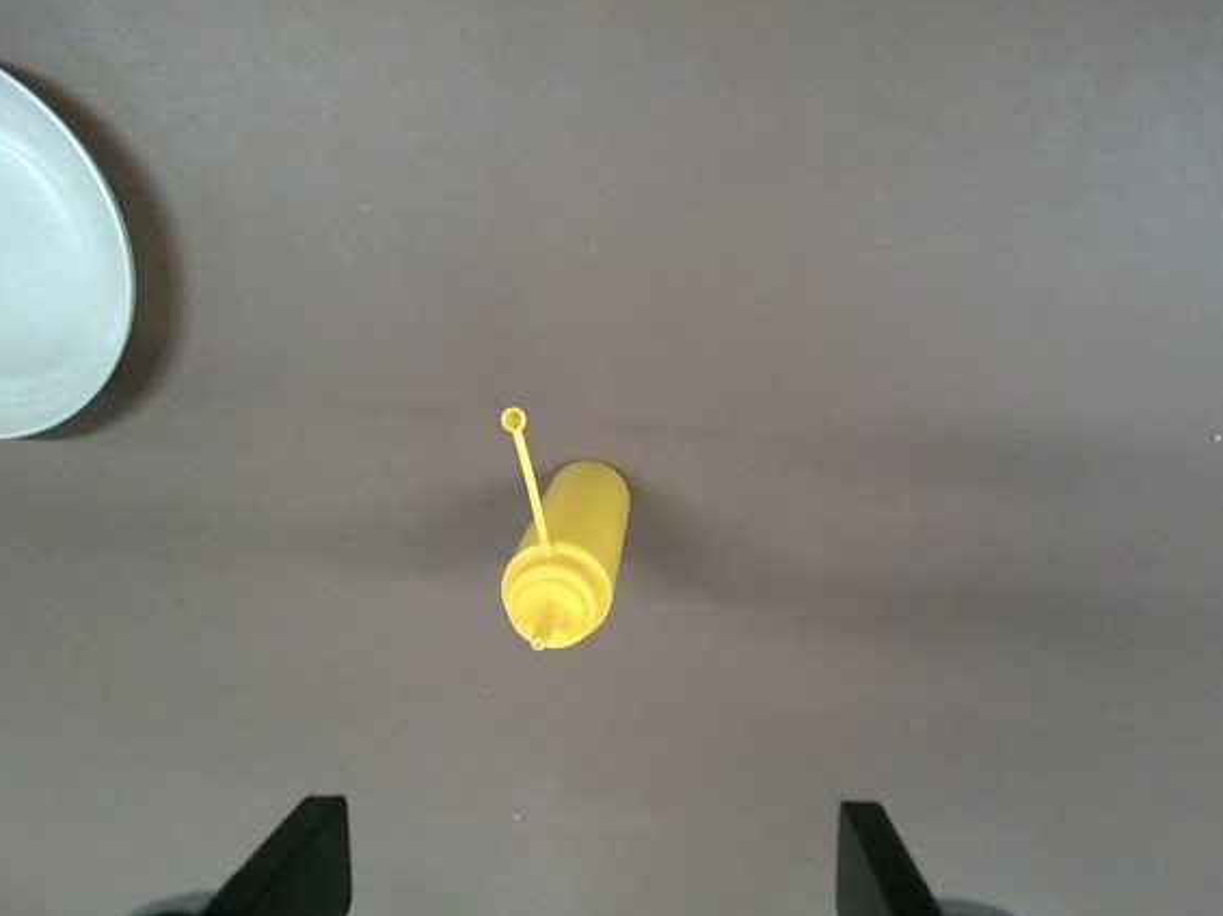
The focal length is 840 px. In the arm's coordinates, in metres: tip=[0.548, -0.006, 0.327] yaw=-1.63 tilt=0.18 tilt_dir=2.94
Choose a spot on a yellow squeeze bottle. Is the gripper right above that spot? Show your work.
Yellow squeeze bottle: at (560, 571)
Going straight down, the gripper lands at: (645, 452)
Offset right in the picture ~ -0.031 m
Offset up in the picture ~ -0.018 m
Picture right, in the arm's axes = (cos(yaw), sin(yaw)) = (cos(-1.63), sin(-1.63)) = (-0.059, -0.998)
Picture up, in the arm's axes = (-sin(yaw), cos(yaw)) = (0.998, -0.059)
Move = offset right * picture right + offset up * picture up = -0.031 * (-0.059, -0.998) + (-0.018) * (0.998, -0.059) = (-0.016, 0.032) m
New position = tip + move = (0.548, -0.006) + (-0.016, 0.032) = (0.532, 0.026) m
Length of the move = sqrt((-0.016)**2 + 0.032**2) = 0.036 m
Lined up (within 0.02 m)? 0.036 >= 0.02, so no
